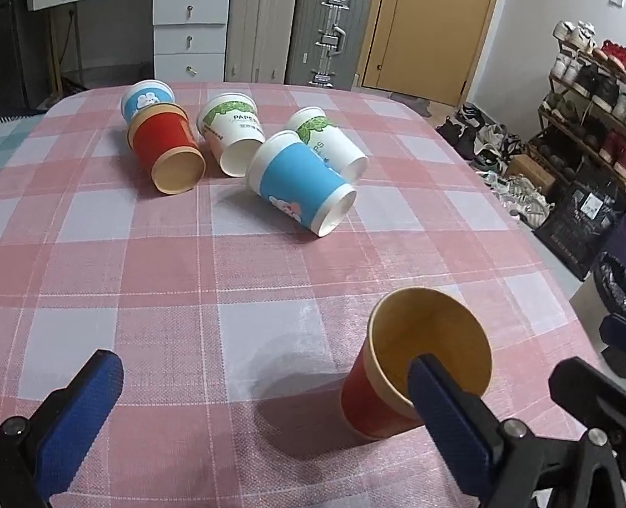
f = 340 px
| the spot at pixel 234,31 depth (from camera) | 130 cm. |
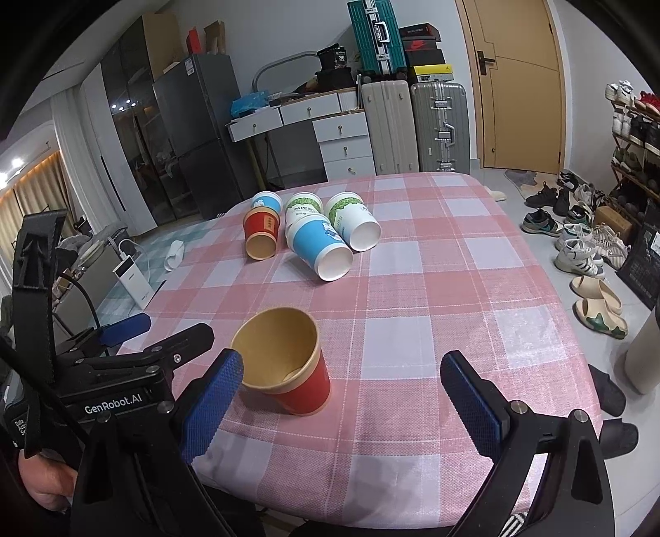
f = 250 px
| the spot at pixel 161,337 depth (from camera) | 33 cm. |
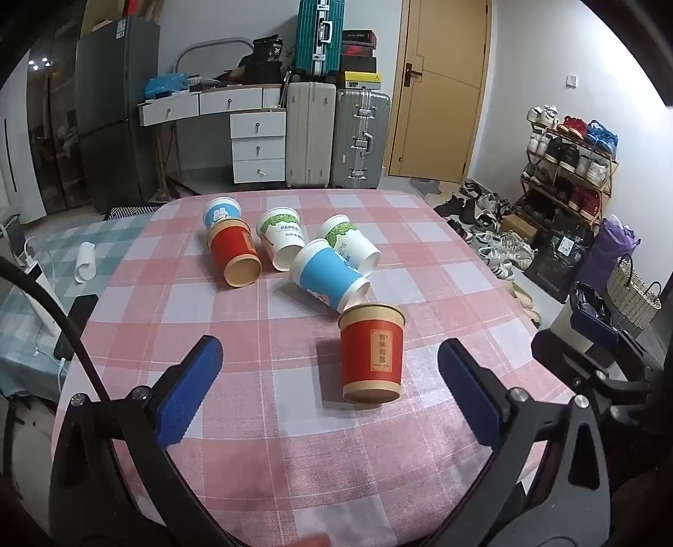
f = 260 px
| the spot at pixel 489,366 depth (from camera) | 27 cm. |
